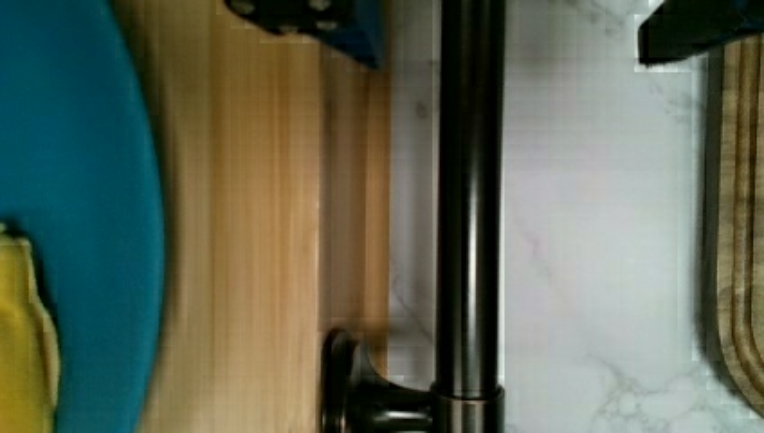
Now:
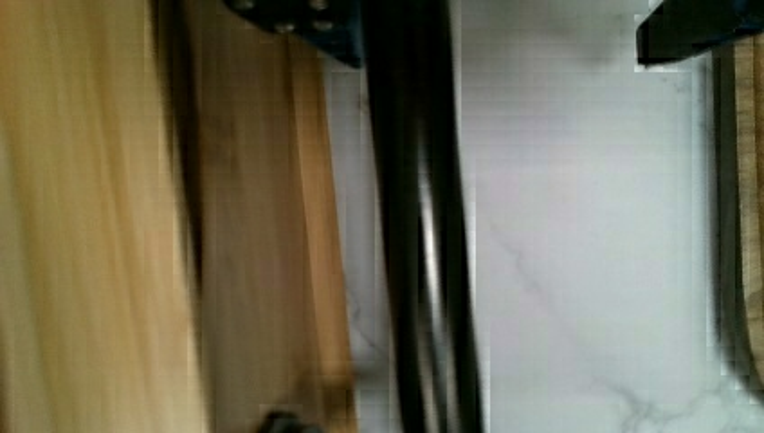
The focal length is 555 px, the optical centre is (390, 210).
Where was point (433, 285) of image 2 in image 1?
[473, 238]
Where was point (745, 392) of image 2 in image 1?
[714, 377]
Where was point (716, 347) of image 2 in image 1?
[692, 335]
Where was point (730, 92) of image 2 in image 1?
[719, 126]
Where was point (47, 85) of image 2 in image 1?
[243, 62]
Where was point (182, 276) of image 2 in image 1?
[317, 196]
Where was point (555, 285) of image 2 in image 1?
[563, 271]
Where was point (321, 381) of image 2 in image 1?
[364, 326]
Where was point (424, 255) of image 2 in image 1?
[469, 215]
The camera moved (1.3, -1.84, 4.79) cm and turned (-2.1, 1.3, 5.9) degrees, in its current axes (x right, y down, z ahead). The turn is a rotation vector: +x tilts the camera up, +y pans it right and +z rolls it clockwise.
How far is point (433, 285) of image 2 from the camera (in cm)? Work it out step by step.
Match in image 1: (473, 238)
Lens distortion: small
Corrected for the turn = (473, 238) rotated by (2.1, -1.3, -5.9) degrees = (462, 210)
Parallax in y = 210 - 285 = -75 px
Pixels from centre = 210 - 210 = 0 px
Depth = (focal length * move down - pixels from centre * move ahead) / parallax = (555 * (-1.84) - 0 * 4.79) / (-75) = (-1021.2 - 0) / (-75) = -1021.2 / (-75) = 13.6 cm
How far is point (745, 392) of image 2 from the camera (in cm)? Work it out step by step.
Match in image 1: (714, 377)
Lens distortion: small
Corrected for the turn = (714, 377) rotated by (2.1, -1.3, -5.9) degrees = (708, 320)
Parallax in y = 320 - 392 = -72 px
Pixels from centre = 320 - 210 = 110 px
Depth = (focal length * move down - pixels from centre * move ahead) / parallax = (555 * (-1.84) - 110 * 4.79) / (-72) = (-1021.2 - 526.9) / (-72) = -1548.1 / (-72) = 21.5 cm
